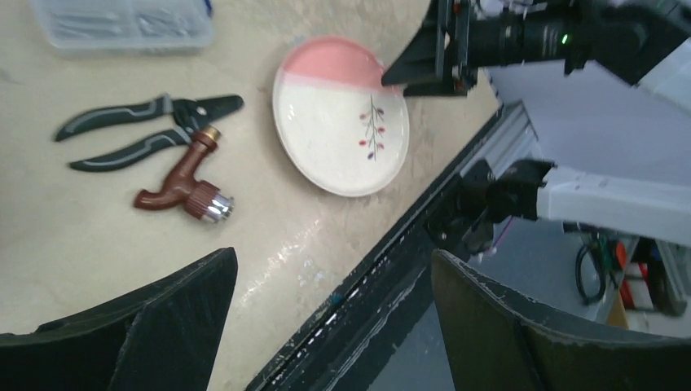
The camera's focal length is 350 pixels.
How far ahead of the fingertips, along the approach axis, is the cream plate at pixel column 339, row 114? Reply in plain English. That'd be 317 mm.
